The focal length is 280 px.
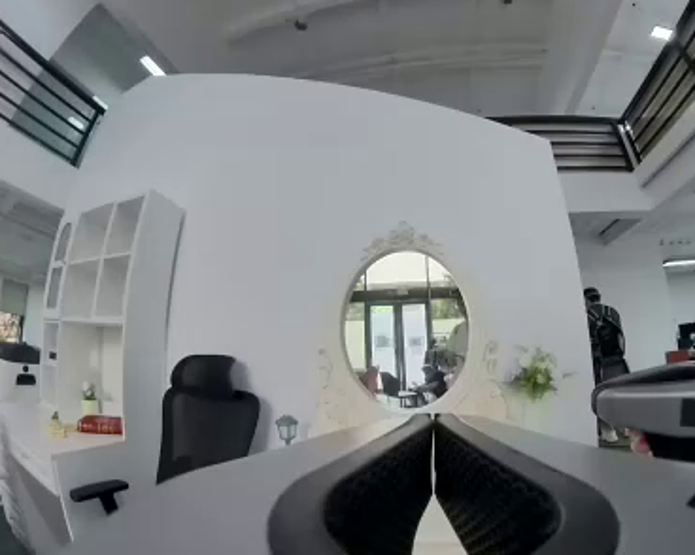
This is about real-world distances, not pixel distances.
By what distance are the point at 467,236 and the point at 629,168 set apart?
317.3 cm

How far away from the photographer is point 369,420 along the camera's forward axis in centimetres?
92.2

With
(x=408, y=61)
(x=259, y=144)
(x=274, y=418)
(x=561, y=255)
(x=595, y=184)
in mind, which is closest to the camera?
(x=561, y=255)

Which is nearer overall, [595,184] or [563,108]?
[595,184]

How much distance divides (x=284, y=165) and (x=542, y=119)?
3.548m

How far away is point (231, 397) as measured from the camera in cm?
112.8

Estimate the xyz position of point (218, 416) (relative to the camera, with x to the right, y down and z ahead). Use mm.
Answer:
(-546, 556, 1116)

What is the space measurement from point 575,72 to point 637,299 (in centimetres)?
376.5

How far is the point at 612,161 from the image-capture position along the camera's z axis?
2253mm

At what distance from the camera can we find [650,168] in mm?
1717

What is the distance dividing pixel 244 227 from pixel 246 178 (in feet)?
0.976

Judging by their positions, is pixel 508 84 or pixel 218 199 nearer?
pixel 218 199

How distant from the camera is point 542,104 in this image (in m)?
3.607

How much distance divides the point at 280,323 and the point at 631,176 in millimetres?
3769

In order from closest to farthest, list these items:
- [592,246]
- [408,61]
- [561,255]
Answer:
1. [561,255]
2. [592,246]
3. [408,61]

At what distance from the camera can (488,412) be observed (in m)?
0.808

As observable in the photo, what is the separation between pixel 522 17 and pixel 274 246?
15.176ft

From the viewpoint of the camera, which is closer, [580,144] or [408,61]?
[580,144]

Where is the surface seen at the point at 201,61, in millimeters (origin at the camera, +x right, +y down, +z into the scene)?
(-2784, -3661, 4245)

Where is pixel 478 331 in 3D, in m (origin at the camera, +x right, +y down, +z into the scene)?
(0.435, 0.189, 0.881)

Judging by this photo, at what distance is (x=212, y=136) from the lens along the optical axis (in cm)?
176.6

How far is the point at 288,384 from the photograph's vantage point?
1168 mm

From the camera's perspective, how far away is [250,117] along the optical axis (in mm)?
1676
